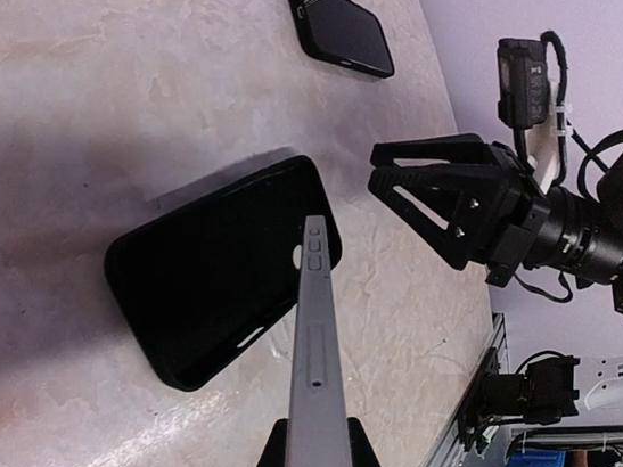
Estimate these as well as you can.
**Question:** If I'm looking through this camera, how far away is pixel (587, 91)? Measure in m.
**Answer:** 0.527 m.

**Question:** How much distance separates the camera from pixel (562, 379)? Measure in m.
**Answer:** Its depth is about 0.423 m.

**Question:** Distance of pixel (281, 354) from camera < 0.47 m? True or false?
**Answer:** true

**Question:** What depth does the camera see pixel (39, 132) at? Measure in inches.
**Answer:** Close to 5.2 in.

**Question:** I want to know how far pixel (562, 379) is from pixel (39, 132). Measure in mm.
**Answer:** ~567 mm

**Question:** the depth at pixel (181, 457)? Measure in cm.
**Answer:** That's 16.3 cm.

